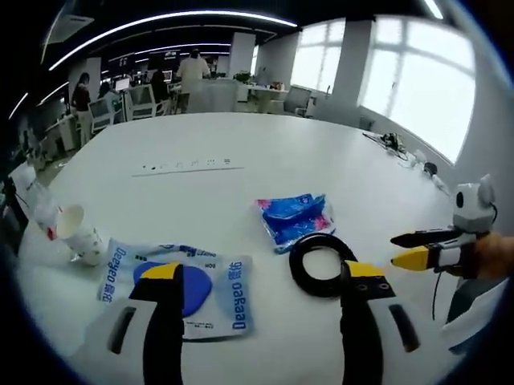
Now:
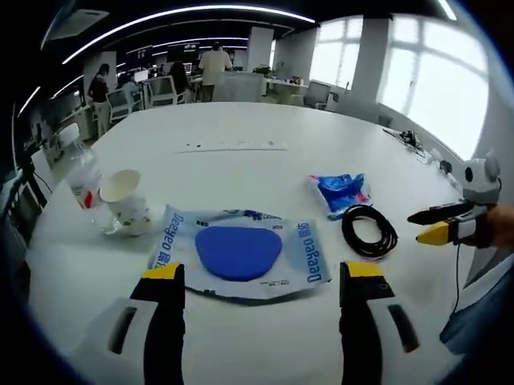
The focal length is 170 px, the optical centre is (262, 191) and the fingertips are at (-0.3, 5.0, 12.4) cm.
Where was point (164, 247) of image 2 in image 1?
[109, 279]
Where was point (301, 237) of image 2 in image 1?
[231, 279]
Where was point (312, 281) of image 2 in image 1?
[237, 328]
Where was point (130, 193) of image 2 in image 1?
[76, 231]
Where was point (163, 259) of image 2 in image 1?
[109, 290]
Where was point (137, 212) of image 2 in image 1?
[86, 247]
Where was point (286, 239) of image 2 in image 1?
[216, 280]
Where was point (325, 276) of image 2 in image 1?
[250, 325]
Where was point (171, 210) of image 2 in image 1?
[114, 244]
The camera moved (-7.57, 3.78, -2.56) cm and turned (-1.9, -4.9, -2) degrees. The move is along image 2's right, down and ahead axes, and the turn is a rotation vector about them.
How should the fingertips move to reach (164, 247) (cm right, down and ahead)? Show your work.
In image 1: (109, 279)
Lens distortion: too large to triangulate
Estimated depth ≈ 17.8 cm
Right of the camera ≈ -12.3 cm
Down from the camera ≈ 7.0 cm
Offset = (right, down, depth) - fingertips = (-12.3, 7.0, 17.8) - (-0.3, 5.0, 12.4) = (-12.0, 2.0, 5.4) cm
If I closed now, would that point be between the fingertips? no
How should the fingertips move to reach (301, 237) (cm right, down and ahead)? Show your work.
In image 1: (231, 279)
Lens distortion: too large to triangulate
Estimated depth ≈ 21.1 cm
Right of the camera ≈ 5.1 cm
Down from the camera ≈ 6.0 cm
Offset = (right, down, depth) - fingertips = (5.1, 6.0, 21.1) - (-0.3, 5.0, 12.4) = (5.4, 1.0, 8.7) cm
If I closed now, would that point be between the fingertips? no
